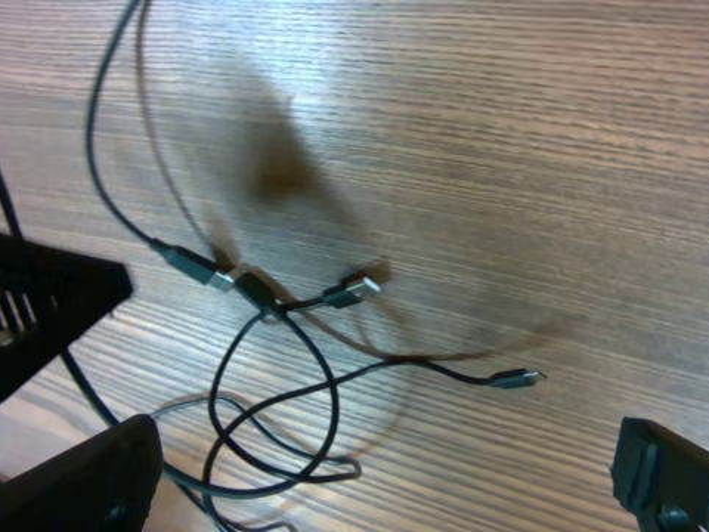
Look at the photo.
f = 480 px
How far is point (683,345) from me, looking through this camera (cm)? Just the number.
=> 19.4
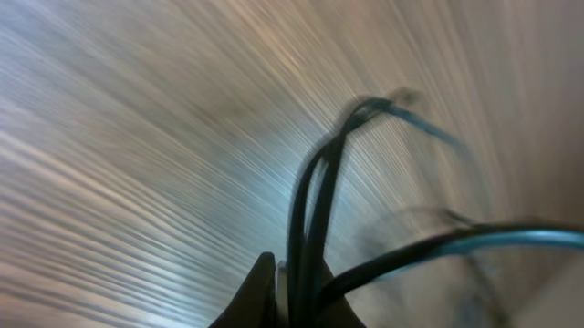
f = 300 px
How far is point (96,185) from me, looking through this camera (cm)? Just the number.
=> 19.4
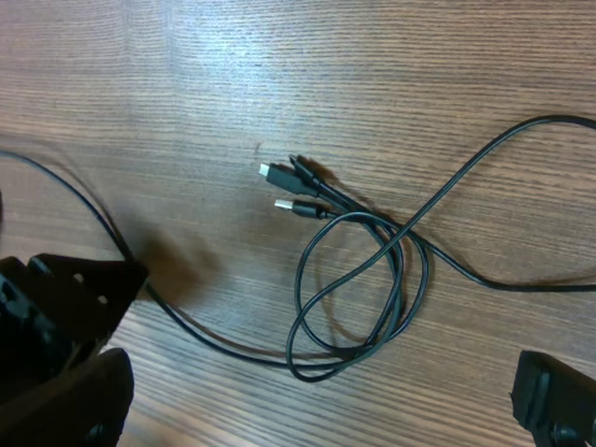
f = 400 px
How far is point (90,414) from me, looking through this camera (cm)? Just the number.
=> 8.2
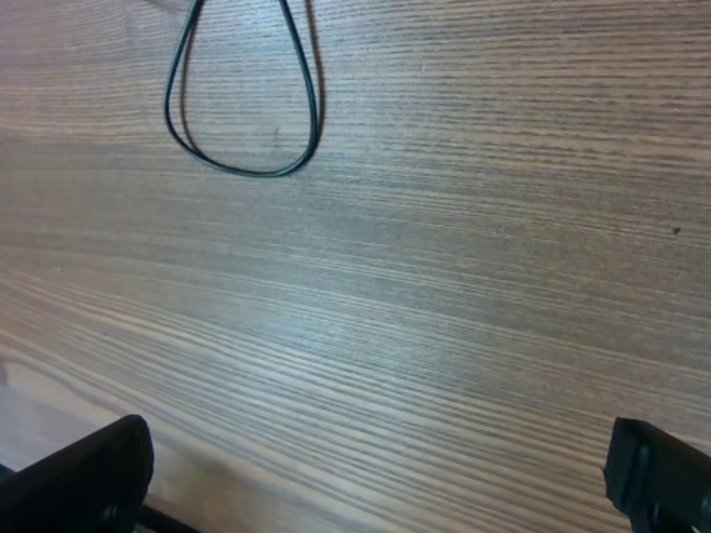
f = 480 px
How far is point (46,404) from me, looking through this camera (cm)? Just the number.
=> 51.8
